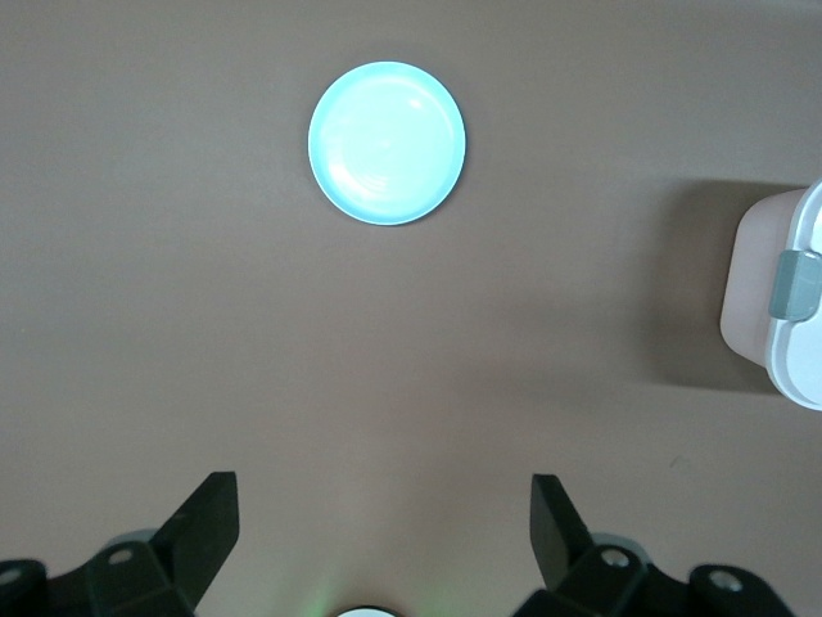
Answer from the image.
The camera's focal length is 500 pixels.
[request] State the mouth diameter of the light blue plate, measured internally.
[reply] 7in
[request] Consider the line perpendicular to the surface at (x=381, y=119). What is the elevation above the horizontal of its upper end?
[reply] 89°
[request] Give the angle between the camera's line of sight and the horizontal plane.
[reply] 81°
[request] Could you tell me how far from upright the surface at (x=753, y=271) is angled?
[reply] 9°
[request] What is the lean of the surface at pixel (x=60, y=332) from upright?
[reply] 90°
